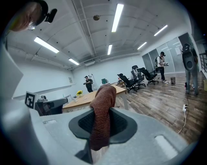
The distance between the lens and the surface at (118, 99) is two hundred two centimetres.
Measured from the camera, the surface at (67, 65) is three hundred fifty-eight centimetres away.
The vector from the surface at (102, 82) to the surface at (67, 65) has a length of three hundred sixty-four centimetres.
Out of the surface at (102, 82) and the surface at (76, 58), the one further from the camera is the surface at (76, 58).
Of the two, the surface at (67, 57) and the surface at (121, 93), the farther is the surface at (67, 57).
